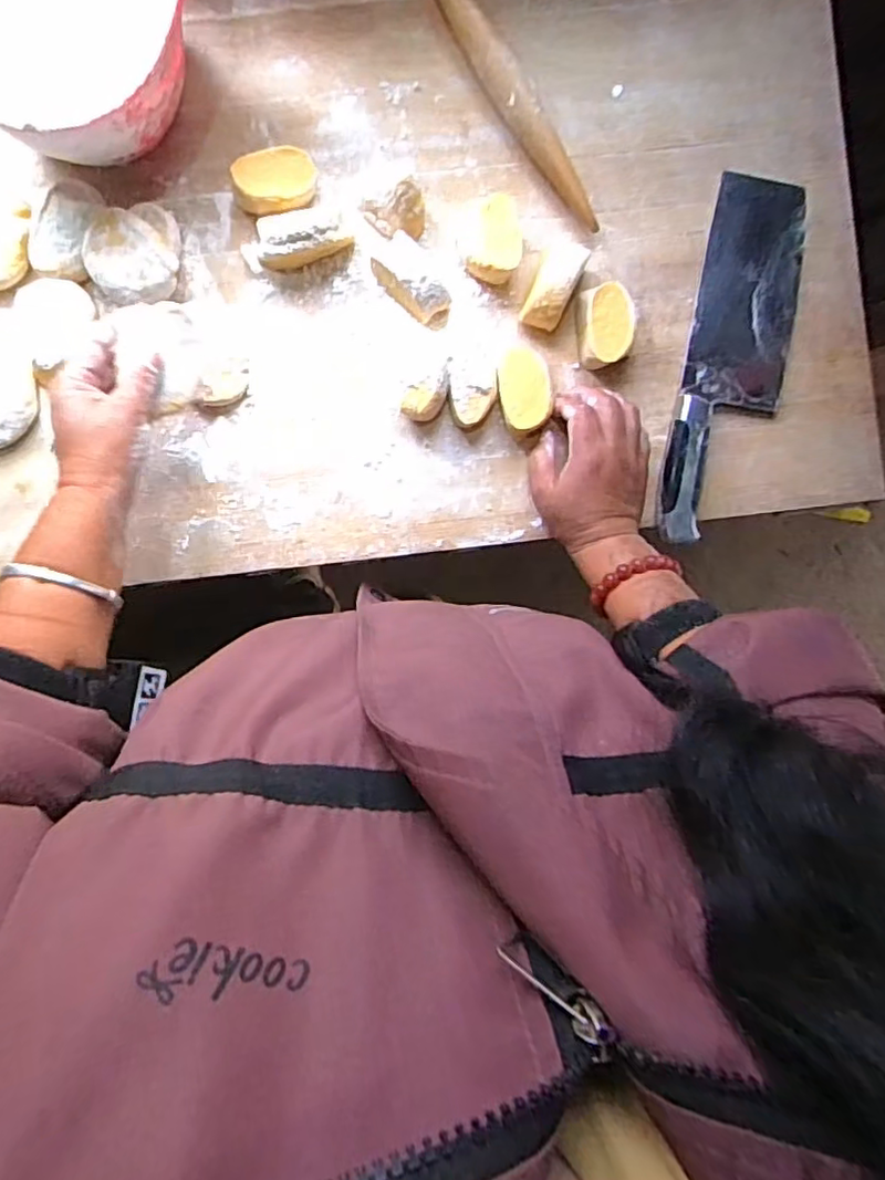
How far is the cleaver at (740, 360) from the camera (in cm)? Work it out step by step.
Endpoints: (762, 177), (689, 545)
True span ≈ 27.9 cm
Apparent span = √((762 − 689)² + (545 − 177)²) = 375 px
Focal length ≈ 670 px
Distance = focal length × true span / apparent span = 670 × 27.9 / 375 = 49.8 cm
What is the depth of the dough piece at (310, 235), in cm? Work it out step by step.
Endpoints: (255, 250), (353, 230)
True span ≈ 7.2 cm
Apparent span = √((353 − 255)² + (250 − 230)²) = 100 px
Distance = focal length × true span / apparent span = 670 × 7.2 / 100 = 48.2 cm
